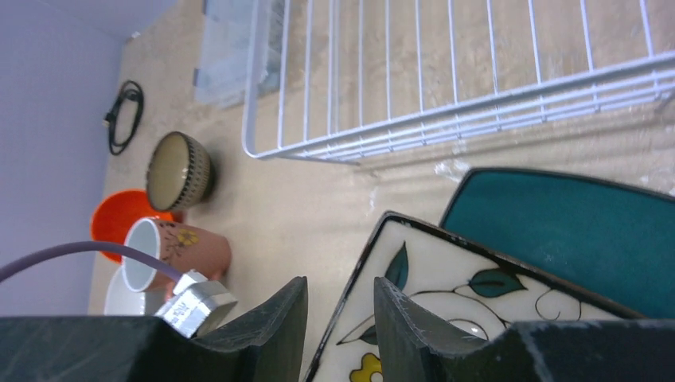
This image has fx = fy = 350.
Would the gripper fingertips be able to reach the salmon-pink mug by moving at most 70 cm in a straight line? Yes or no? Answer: Yes
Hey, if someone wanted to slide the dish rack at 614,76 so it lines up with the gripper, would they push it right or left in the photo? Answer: Left
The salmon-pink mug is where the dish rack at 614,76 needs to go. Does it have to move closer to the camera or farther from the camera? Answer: Farther
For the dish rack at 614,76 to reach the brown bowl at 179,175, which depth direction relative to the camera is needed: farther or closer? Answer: Farther
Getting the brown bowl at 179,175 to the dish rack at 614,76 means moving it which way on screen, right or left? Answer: Right
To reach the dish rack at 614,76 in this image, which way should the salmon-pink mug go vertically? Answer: Up
